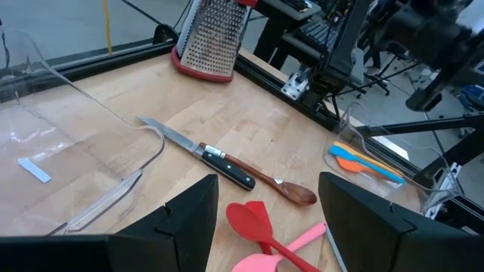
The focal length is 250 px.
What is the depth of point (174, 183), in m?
0.350
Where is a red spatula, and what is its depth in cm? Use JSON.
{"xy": [246, 223], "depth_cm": 32.0}
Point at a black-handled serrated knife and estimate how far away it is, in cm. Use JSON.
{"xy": [217, 163], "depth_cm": 39.2}
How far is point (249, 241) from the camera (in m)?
0.332
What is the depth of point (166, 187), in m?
0.339
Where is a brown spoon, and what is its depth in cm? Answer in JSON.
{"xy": [298, 193], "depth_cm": 42.5}
